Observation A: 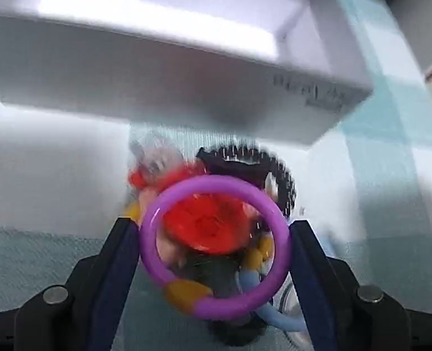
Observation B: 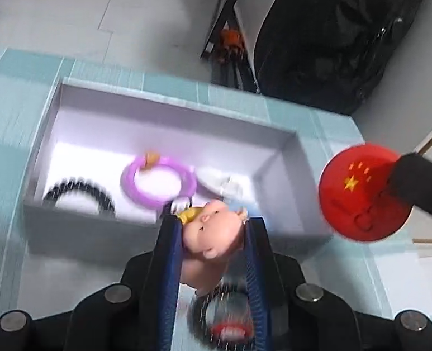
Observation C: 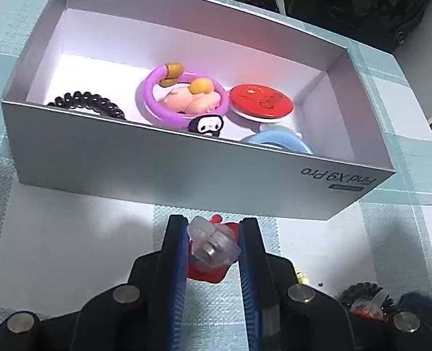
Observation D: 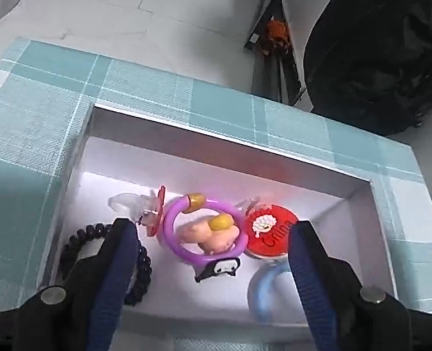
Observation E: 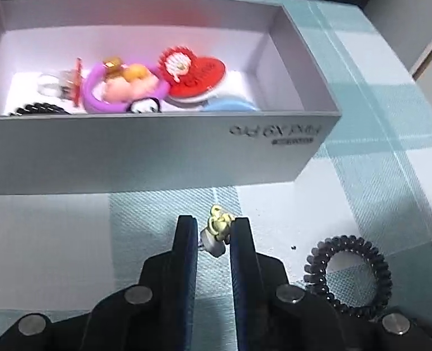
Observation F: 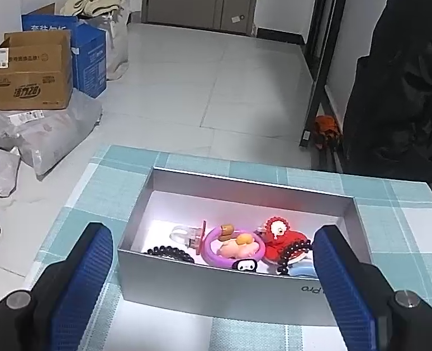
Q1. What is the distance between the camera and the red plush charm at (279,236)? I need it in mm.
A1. 292 millimetres

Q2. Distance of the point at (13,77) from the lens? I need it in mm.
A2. 917 millimetres

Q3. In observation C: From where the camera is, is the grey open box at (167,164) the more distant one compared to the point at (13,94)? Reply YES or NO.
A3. YES

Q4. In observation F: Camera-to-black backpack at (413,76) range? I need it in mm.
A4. 470 millimetres

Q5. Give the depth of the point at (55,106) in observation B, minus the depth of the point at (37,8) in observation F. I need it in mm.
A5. -956 millimetres

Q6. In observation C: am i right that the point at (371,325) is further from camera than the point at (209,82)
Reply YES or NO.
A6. NO

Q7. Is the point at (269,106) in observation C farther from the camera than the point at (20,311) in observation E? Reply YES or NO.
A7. YES

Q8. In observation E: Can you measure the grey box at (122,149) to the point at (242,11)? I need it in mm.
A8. 122 millimetres

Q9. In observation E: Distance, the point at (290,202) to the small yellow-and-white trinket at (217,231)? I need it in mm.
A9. 85 millimetres

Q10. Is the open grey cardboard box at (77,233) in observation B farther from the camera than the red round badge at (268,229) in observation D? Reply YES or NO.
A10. NO

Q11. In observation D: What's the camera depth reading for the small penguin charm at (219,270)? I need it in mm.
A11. 191 millimetres

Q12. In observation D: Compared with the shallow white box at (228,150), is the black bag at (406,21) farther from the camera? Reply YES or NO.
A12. YES

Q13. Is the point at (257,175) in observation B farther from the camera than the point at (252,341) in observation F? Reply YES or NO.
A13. YES

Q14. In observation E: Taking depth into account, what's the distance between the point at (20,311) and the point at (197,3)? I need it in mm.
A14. 195 millimetres

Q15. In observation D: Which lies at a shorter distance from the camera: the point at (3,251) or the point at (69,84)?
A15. The point at (3,251)

